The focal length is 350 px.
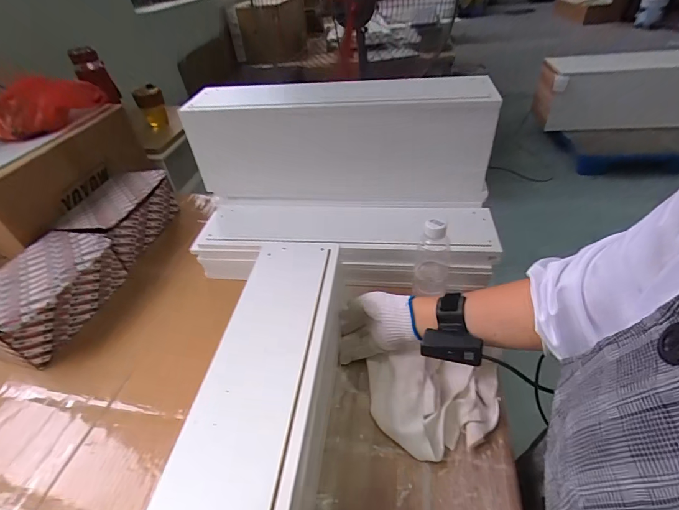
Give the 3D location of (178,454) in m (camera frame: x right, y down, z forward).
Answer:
(-0.159, 0.197, 0.350)

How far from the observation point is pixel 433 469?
1.503 feet

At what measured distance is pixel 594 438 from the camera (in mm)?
216

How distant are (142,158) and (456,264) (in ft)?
3.12

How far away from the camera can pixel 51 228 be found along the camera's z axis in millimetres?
782

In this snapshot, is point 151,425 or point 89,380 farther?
point 89,380

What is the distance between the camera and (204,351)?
74.9cm

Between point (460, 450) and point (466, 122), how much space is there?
519 mm

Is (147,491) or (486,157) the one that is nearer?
(147,491)

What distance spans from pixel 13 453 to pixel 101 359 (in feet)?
0.65

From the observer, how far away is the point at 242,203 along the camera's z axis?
0.80 meters

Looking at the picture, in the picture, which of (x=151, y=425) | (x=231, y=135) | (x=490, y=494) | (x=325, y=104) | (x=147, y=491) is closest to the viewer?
(x=490, y=494)

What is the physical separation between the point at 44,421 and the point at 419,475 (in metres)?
0.58

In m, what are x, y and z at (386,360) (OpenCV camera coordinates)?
(0.074, 0.166, 0.556)

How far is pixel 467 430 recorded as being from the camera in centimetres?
47.6

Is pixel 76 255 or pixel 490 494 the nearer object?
pixel 490 494

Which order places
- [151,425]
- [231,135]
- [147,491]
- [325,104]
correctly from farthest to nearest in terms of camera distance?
[231,135], [325,104], [151,425], [147,491]

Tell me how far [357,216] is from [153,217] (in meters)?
0.51

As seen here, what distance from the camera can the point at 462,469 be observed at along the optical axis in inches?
17.88

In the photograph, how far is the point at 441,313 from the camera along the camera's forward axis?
1.526 feet

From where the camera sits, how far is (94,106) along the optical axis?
95.1cm

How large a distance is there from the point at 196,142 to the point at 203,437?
569 millimetres

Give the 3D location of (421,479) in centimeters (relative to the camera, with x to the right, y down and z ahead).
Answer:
(10.5, 28.7, 45.2)
